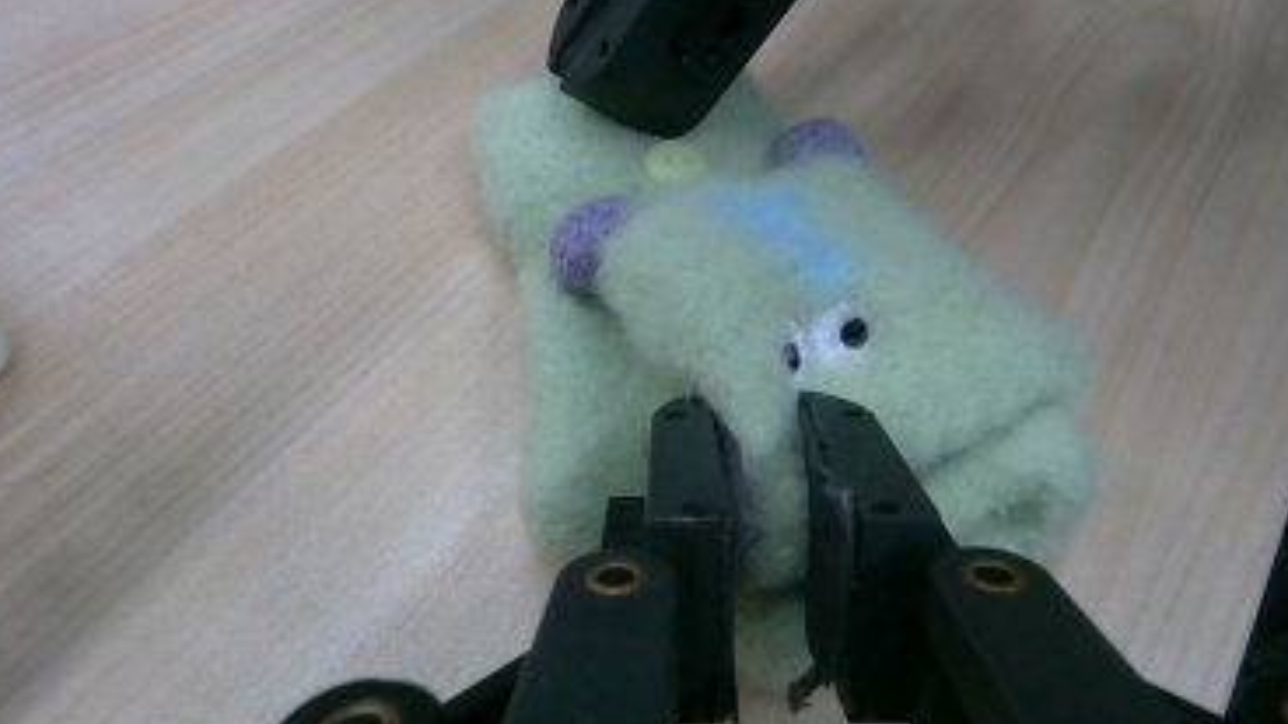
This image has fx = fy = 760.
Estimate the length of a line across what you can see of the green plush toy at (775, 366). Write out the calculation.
Real size ≈ 7.6 cm
Edge pixels: (533, 400), (1056, 328)
Size in pixels = sqrt((1056 - 533)^2 + (400 - 328)^2) = 528 px
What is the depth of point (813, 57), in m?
0.173
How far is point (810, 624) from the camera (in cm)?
8.4
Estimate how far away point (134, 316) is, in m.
0.127
